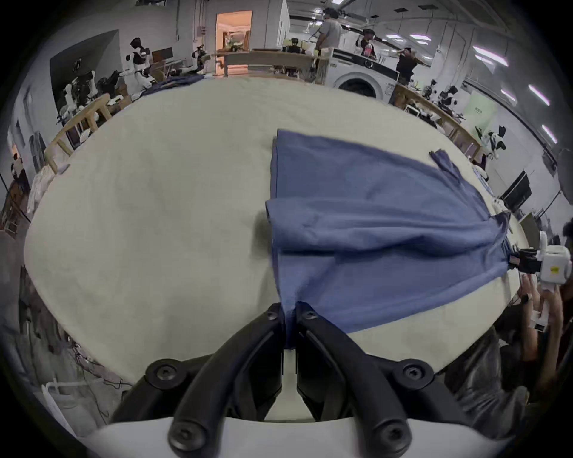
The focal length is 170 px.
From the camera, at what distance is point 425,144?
414 millimetres

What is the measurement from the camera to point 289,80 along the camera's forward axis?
634 mm

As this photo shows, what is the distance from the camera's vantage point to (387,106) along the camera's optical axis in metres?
0.67

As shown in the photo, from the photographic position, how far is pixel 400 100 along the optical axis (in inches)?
38.59

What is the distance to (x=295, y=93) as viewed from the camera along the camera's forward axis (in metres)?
0.44

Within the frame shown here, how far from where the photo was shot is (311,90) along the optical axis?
51.5cm

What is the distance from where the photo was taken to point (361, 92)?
1.01 m

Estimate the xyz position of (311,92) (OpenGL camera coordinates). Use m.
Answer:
(0.090, 0.502, -0.487)

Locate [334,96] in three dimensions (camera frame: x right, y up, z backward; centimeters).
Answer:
(18.6, 51.6, -50.9)

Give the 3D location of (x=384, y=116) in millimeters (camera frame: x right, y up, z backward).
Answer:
(366, 426, -478)

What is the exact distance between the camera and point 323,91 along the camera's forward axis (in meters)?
0.55

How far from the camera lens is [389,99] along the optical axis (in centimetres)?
99.4
